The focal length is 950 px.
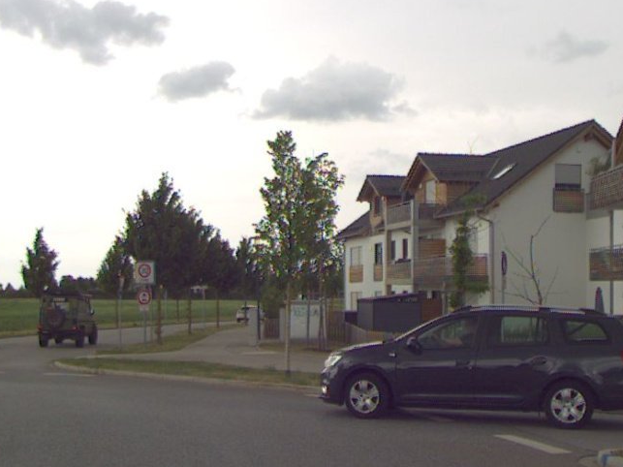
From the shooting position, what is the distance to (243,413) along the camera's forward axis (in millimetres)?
12621

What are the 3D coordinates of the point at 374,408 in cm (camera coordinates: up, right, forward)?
(-226, 83, 1267)

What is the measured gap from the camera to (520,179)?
4518 cm

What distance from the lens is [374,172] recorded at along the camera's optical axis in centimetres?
5932

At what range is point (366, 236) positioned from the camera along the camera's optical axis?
6066cm

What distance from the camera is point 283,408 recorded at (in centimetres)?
1305

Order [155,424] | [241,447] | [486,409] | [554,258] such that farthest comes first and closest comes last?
[554,258]
[486,409]
[155,424]
[241,447]

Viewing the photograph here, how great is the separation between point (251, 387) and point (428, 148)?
1423 inches

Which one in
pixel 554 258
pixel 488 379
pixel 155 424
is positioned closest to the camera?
pixel 155 424

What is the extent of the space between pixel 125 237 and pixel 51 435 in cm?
2943

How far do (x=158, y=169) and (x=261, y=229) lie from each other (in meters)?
19.3

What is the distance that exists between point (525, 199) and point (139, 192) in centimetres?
1820

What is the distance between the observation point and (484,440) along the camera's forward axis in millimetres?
10160

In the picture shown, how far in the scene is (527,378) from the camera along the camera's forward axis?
12177mm

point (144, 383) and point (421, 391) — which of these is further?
point (144, 383)

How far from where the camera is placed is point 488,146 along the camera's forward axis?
55.4 meters

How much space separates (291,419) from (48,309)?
90.7 ft

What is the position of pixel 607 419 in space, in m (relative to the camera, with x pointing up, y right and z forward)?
(-2.37, 3.92, 12.60)

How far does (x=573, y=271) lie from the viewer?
45.7m

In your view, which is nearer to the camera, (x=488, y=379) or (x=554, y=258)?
(x=488, y=379)

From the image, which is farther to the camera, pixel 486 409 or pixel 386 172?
pixel 386 172

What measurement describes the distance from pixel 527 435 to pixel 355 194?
5094 centimetres

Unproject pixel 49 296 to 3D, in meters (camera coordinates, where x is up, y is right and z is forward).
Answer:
(-2.46, -10.51, 37.96)
